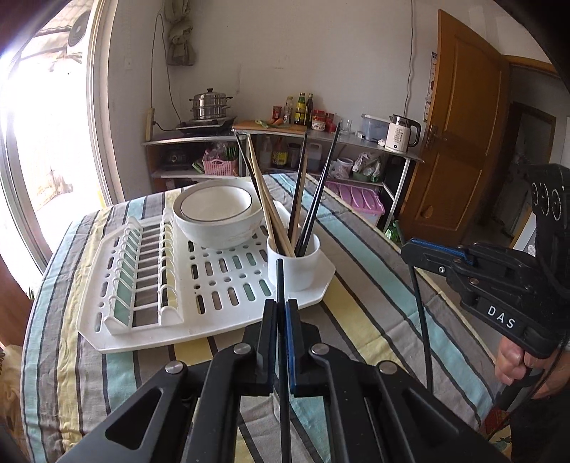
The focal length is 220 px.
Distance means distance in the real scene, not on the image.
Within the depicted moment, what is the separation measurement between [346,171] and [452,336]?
58.08 inches

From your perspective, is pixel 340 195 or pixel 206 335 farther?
pixel 340 195

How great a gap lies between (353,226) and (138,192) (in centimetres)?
145.1

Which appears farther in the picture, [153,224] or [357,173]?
[357,173]

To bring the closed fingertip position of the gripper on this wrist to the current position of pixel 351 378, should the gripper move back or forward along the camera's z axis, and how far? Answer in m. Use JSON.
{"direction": "back", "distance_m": 0.068}

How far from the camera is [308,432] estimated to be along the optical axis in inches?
6.38

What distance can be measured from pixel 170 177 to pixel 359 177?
1.388 meters

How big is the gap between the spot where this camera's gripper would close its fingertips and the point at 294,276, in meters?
0.147

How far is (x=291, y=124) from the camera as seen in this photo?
135.1cm

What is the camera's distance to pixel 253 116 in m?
1.451

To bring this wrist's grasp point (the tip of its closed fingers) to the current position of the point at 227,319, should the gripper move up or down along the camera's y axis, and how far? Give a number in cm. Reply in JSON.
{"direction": "down", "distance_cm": 5.1}

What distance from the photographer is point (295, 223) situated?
0.304 m

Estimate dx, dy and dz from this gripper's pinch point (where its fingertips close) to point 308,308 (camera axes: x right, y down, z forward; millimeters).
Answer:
(35, 46, 157)

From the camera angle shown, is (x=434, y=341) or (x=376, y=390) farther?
(x=434, y=341)

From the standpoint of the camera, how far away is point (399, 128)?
102.0 centimetres

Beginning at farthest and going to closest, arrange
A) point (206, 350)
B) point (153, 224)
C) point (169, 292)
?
point (153, 224)
point (169, 292)
point (206, 350)

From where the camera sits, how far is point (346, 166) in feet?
4.914

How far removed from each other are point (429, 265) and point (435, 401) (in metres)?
0.117

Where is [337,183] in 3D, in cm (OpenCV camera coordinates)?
(41.6, -50.5, 158.3)

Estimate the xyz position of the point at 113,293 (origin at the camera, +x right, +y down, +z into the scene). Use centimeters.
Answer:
(-24.4, 6.4, 24.1)

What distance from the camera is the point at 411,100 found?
1206 millimetres

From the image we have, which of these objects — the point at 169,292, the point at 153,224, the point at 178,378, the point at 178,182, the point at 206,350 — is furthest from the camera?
the point at 178,182

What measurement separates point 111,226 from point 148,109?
1217mm

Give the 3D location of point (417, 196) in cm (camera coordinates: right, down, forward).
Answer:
(99.5, -39.3, 135.9)

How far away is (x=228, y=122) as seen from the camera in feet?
4.044

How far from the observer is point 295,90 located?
1307 millimetres

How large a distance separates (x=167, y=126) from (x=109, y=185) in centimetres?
67.1
